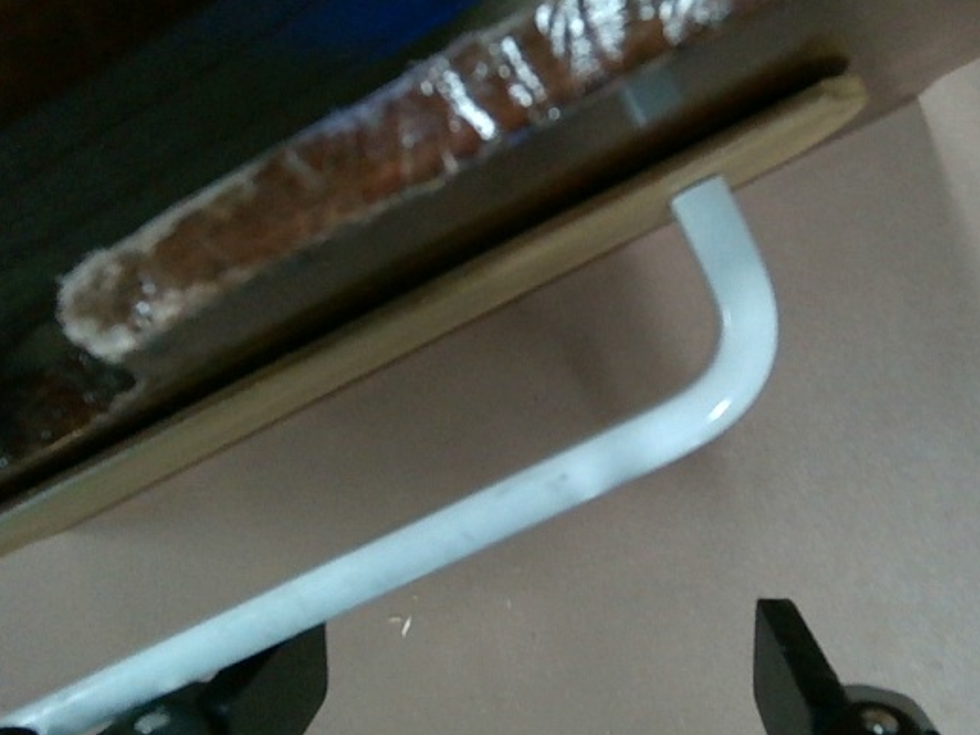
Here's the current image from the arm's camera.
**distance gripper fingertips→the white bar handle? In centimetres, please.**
Approximately 9.7 centimetres.

